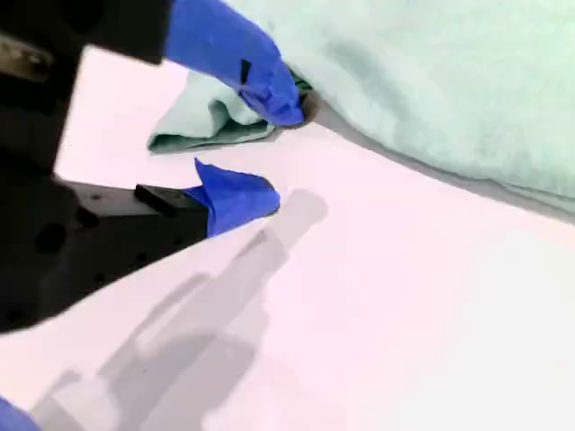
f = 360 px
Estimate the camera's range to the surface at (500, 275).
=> Approximately 10.7 cm.
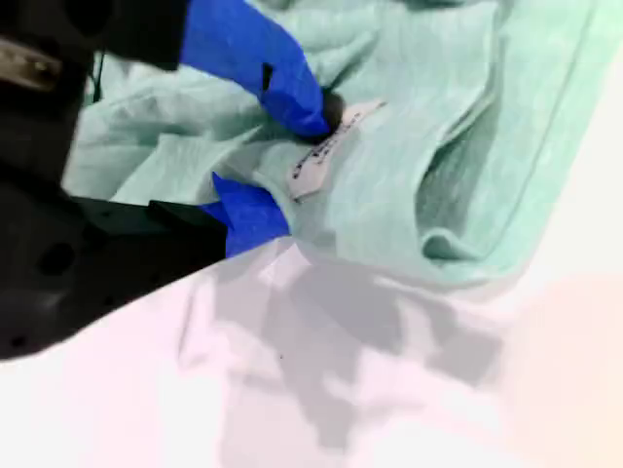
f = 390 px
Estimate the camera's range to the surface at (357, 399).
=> Approximately 11.3 cm.
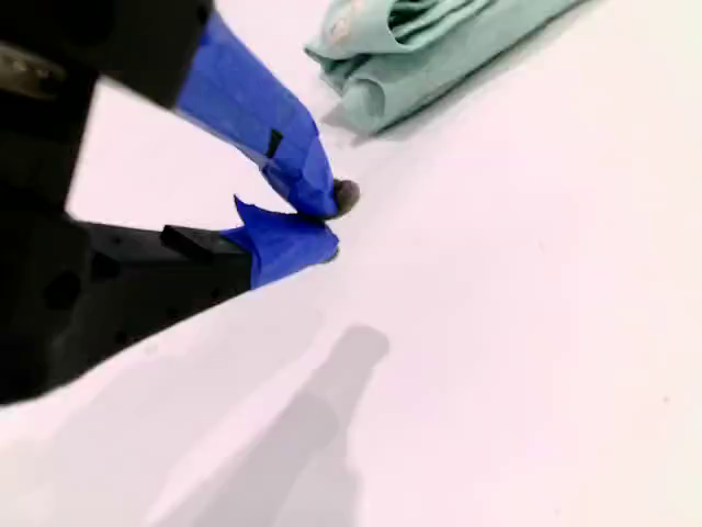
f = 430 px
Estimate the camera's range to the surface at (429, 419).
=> Approximately 12.3 cm.
